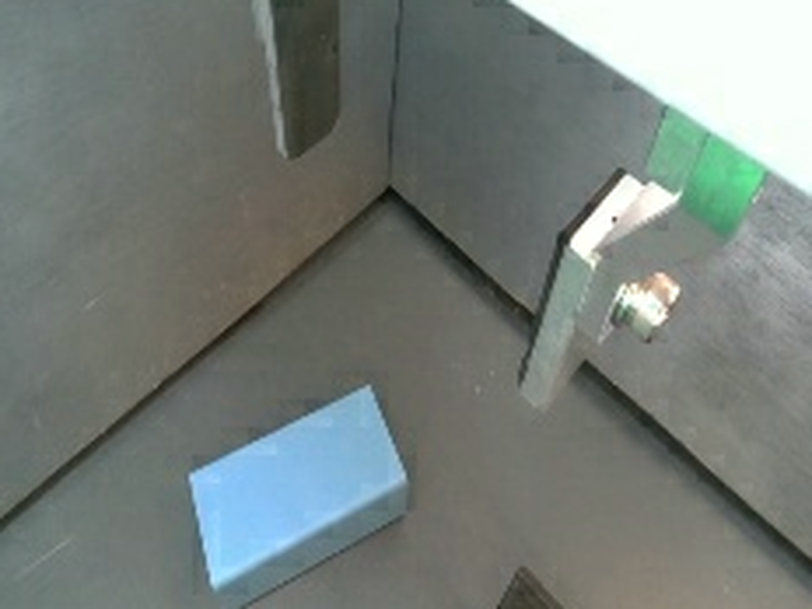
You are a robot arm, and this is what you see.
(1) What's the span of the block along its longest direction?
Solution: 9.9 centimeters.
